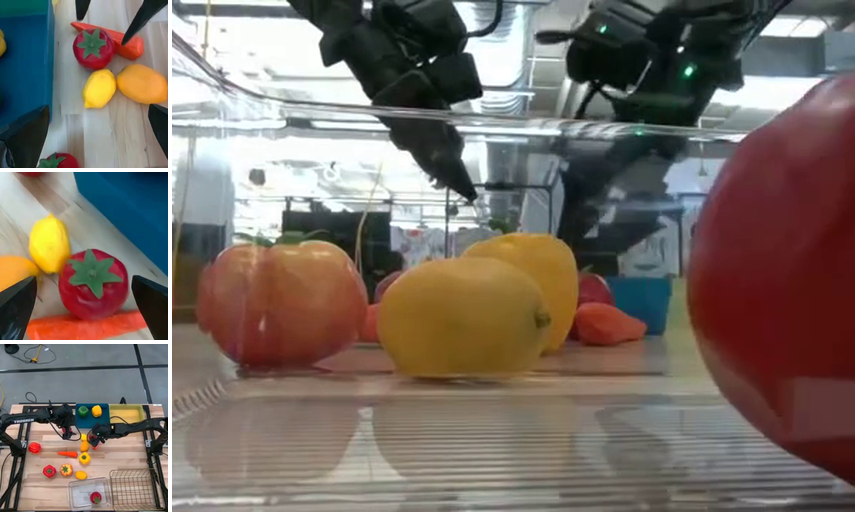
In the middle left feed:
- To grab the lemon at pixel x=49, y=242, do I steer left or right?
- Left, that's it.
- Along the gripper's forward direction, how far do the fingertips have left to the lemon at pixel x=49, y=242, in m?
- Still 0.056 meters.
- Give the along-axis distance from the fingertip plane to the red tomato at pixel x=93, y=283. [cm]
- 1.2 centimeters in the pointing direction.
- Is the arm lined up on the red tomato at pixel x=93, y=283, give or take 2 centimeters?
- yes
